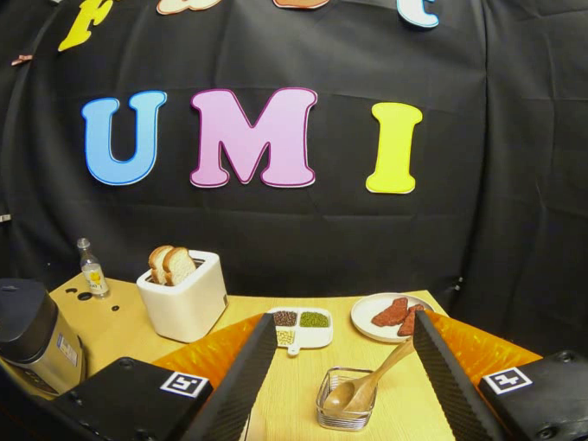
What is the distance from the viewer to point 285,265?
824 mm

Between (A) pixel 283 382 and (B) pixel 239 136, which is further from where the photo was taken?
(B) pixel 239 136

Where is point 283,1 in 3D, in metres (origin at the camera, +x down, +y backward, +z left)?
(-0.767, -0.613, 0.078)

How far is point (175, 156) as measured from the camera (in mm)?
721

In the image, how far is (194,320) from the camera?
1.710ft

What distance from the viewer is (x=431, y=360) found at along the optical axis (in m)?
0.10

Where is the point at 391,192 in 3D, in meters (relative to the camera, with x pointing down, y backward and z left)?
(-0.094, -0.795, -0.291)

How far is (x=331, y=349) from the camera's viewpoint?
0.52m

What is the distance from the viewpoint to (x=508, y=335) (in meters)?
0.66

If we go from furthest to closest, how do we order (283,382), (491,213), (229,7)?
(491,213), (229,7), (283,382)

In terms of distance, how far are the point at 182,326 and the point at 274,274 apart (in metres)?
0.37

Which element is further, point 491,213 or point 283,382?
point 491,213

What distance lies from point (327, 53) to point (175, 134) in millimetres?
516

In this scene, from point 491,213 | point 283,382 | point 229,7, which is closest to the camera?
point 283,382

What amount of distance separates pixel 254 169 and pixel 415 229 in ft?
1.77

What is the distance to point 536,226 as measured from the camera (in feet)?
2.00

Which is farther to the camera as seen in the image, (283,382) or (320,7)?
(320,7)

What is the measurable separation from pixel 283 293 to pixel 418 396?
21.97 inches

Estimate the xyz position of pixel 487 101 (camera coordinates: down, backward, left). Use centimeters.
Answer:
(-49.0, -75.1, -69.9)

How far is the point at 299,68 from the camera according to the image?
68.1 cm

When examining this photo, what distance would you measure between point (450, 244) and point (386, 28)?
2.894 ft

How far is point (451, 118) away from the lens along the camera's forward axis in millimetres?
750

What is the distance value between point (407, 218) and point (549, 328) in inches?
25.59
